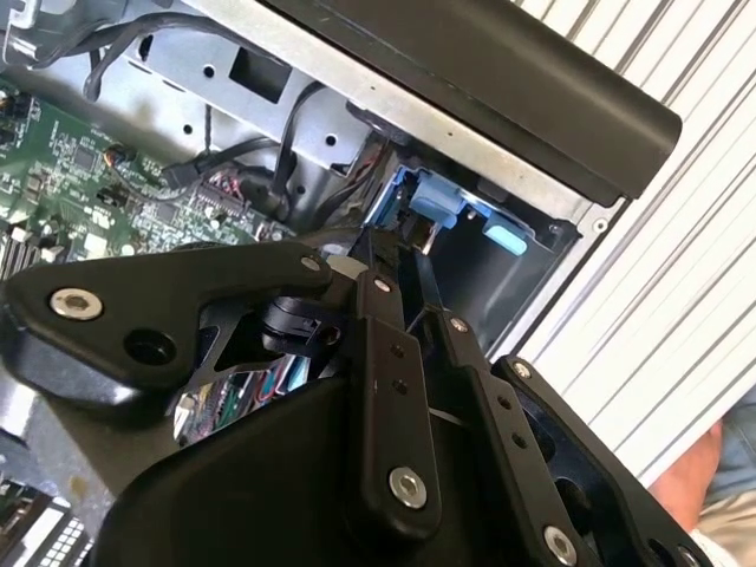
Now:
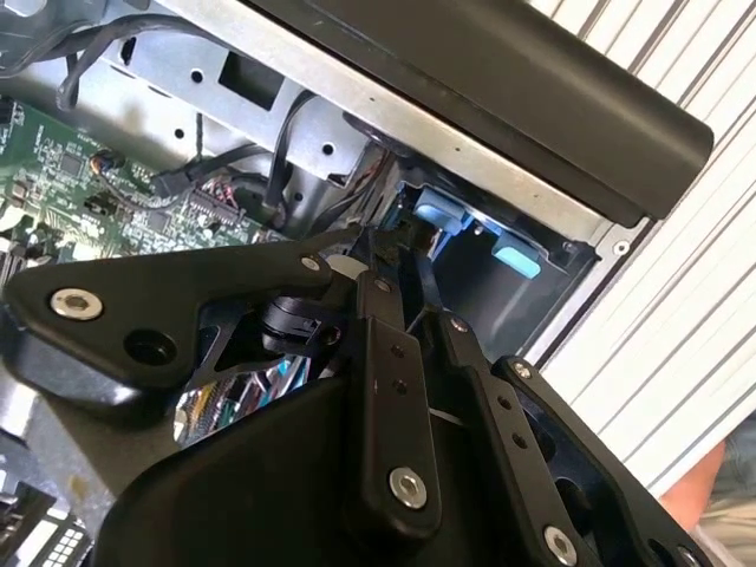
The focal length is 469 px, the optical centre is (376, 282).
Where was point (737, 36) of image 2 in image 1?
[717, 38]
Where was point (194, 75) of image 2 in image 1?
[206, 70]
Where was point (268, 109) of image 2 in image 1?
[275, 102]
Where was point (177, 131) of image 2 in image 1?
[186, 127]
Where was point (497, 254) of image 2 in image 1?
[488, 232]
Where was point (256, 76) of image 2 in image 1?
[264, 71]
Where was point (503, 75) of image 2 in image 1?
[491, 66]
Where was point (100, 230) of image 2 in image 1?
[111, 222]
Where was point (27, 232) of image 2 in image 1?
[41, 223]
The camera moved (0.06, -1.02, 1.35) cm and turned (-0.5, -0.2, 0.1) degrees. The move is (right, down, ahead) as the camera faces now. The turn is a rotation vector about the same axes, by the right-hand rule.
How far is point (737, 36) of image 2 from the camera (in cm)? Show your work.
Match in image 1: (717, 38)
Lens distortion: small
Without the rotation = (717, 38) rotated by (0.5, 0.2, -0.1) degrees = (721, 32)
Parallax in x = 721 - 737 = -16 px
Pixels from centre = 721 - 376 = 345 px
Depth = (focal length * move right - pixels from centre * move ahead) / parallax = (469 * 0.06 - 345 * 1.35) / (-16) = (28.14 - 465.75) / (-16) = -437.61 / (-16) = 27.4 cm
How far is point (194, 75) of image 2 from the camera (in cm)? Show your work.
Match in image 1: (206, 70)
Lens distortion: small
Without the rotation = (206, 70) rotated by (0.5, 0.2, -0.1) degrees = (207, 66)
Parallax in x = 207 - 194 = 13 px
Pixels from centre = 207 - 376 = -169 px
Depth = (focal length * move right - pixels from centre * move ahead) / parallax = (469 * 0.06 - (-169) * 1.35) / 13 = (28.14 - (-228.15)) / 13 = 256.29 / 13 = 19.7 cm
